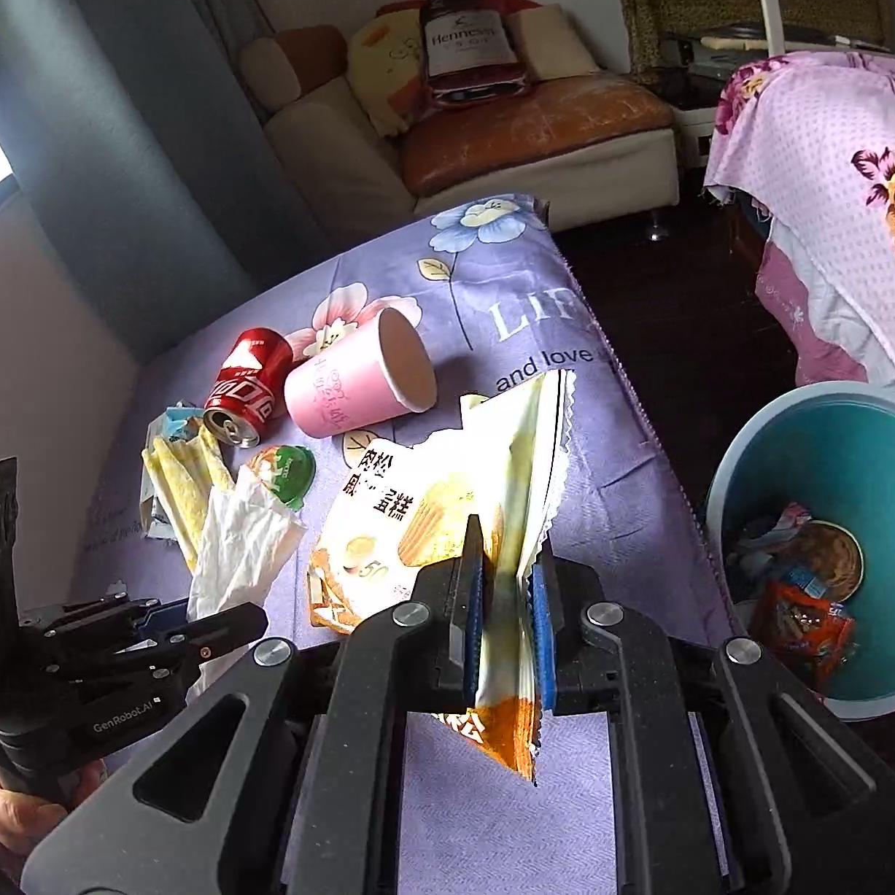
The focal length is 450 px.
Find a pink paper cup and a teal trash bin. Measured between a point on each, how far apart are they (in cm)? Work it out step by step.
Pink paper cup: at (376, 373), depth ≈ 24.7 cm
Teal trash bin: at (867, 458), depth ≈ 28.9 cm
Difference in the image plane ≈ 38.6 cm
Depth difference = 28.9 - 24.7 = 4.2 cm
Distance = sqrt(difference in the image plane^2 + depth difference^2) = sqrt(38.6^2 + 4.2^2) = 38.8 cm
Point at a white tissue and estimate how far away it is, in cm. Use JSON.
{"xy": [251, 534], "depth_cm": 18.1}
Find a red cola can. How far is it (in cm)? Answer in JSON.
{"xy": [247, 392], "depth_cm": 31.1}
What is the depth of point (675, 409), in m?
0.849
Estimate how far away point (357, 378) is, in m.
0.252
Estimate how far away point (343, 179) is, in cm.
83.4
